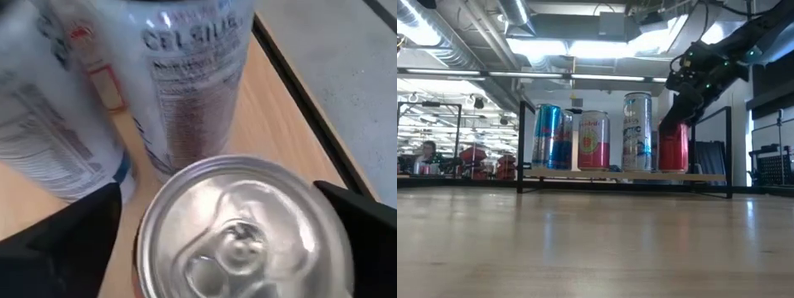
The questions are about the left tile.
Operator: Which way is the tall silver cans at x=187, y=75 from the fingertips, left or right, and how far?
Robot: 10 millimeters to the left
